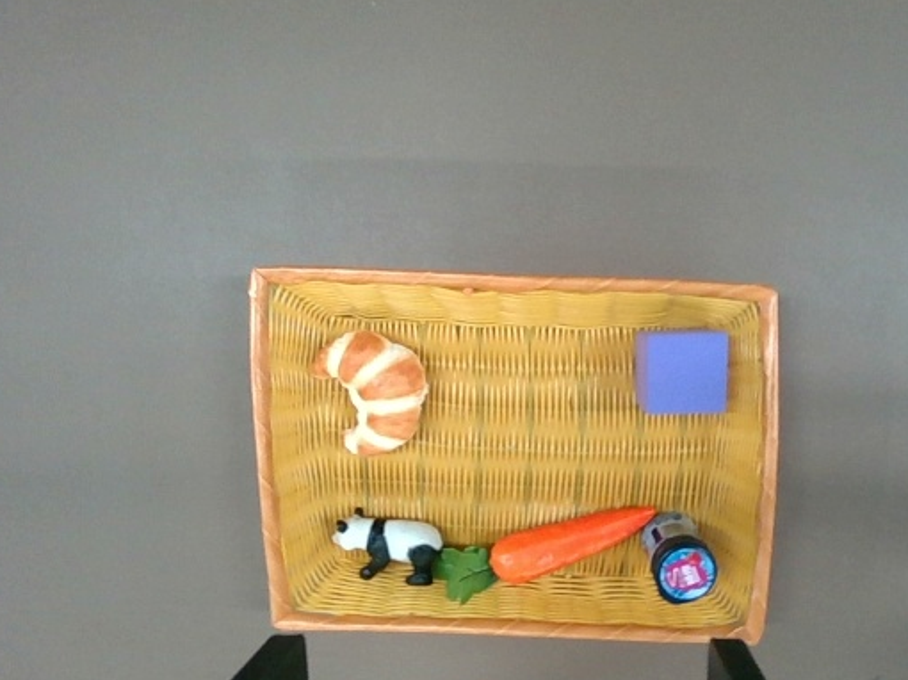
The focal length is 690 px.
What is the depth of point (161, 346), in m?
0.575
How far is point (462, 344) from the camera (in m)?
0.574
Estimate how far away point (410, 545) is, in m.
0.565
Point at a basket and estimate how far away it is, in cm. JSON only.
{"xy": [535, 437], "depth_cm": 58.4}
